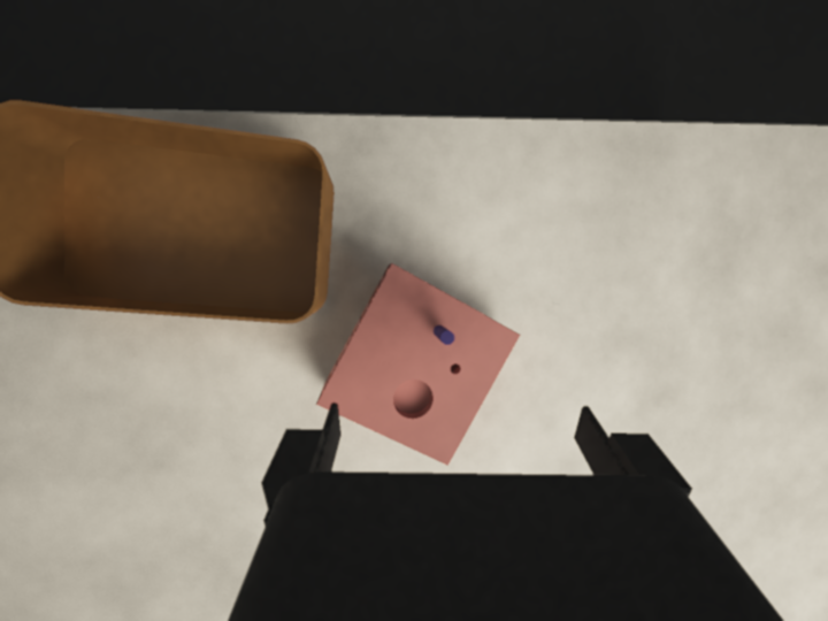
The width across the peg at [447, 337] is 0.8 cm.
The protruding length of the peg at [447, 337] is 2.2 cm.
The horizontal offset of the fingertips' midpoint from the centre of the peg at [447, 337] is 2.9 cm.
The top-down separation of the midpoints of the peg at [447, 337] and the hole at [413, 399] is 4.3 cm.
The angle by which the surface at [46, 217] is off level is 90°.
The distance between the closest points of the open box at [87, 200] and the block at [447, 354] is 2.5 cm.
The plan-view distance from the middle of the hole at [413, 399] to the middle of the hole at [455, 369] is 3.1 cm.
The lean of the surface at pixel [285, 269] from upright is 90°.
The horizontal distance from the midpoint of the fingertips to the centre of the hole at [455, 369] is 1.5 cm.
